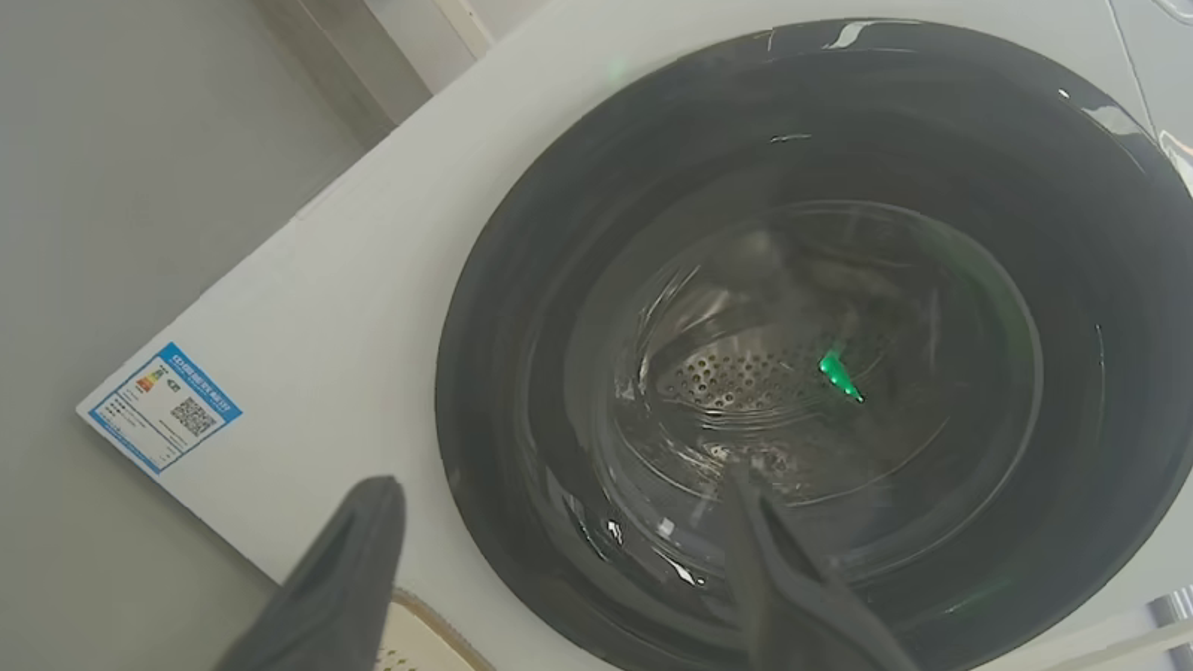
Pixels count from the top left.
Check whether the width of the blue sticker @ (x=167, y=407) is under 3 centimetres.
No
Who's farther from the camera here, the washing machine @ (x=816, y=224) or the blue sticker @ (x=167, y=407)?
blue sticker
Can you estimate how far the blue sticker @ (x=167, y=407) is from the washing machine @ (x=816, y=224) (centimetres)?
43.7
